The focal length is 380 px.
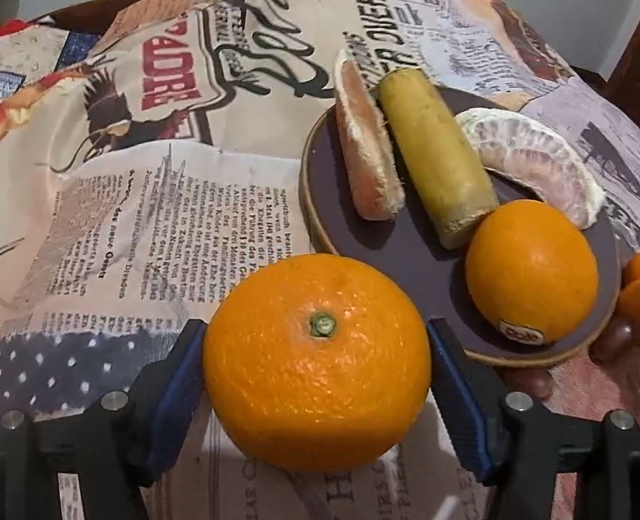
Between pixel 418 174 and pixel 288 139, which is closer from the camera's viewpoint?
pixel 418 174

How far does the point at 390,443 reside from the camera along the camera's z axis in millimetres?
95

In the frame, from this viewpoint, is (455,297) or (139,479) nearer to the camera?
(139,479)

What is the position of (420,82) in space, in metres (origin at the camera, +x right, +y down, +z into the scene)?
(0.056, -0.098, 0.189)

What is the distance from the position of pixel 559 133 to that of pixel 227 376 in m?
0.30

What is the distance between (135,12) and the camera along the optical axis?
41.1cm

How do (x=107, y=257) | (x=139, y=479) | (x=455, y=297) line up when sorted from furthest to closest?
(x=455, y=297), (x=107, y=257), (x=139, y=479)

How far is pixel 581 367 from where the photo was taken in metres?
0.15

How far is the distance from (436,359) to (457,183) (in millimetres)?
90

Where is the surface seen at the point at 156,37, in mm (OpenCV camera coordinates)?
(-126, -167, 233)

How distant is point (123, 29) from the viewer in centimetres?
39.4

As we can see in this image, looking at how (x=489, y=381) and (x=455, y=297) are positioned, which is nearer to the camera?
(x=489, y=381)

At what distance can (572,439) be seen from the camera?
64 mm

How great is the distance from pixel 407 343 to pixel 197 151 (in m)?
0.14

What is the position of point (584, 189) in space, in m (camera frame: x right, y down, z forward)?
(0.168, -0.041, 0.195)

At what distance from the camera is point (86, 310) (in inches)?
5.06

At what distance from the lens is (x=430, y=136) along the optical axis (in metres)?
0.17

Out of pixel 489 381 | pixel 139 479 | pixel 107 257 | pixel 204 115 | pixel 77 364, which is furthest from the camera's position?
pixel 204 115

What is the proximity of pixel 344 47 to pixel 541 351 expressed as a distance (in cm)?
28.9

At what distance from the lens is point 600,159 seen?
252mm

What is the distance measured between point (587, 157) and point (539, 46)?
12.79 inches

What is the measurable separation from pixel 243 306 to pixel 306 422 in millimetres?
36

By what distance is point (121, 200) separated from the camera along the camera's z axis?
0.523 ft
